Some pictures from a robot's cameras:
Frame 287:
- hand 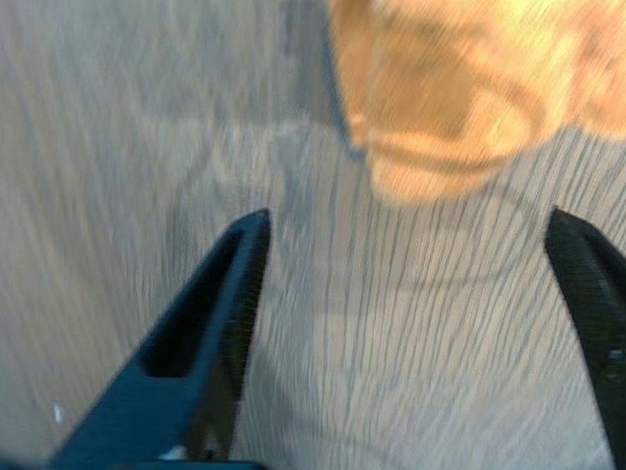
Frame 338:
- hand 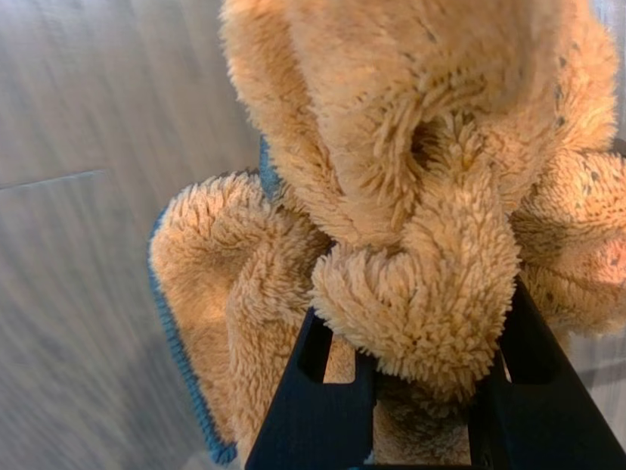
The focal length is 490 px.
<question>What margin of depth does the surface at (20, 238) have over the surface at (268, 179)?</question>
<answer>0.035 meters</answer>
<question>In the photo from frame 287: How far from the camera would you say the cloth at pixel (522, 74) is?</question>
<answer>0.197 meters</answer>
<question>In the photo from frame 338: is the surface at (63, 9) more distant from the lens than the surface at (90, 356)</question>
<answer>no</answer>
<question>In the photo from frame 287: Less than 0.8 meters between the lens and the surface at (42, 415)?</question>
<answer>yes</answer>
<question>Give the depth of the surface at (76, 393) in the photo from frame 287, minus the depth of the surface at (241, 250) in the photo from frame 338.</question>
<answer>0.283 meters</answer>
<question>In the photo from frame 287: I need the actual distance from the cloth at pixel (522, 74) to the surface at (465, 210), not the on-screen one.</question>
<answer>0.096 meters</answer>
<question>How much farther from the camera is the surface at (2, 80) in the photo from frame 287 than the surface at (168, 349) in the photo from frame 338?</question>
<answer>0.103 meters</answer>
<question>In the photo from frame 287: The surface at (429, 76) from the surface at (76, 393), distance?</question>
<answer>0.369 meters</answer>
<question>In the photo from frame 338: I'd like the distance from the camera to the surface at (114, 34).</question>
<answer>0.124 meters</answer>
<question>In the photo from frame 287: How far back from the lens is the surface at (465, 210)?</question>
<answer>0.278 meters</answer>
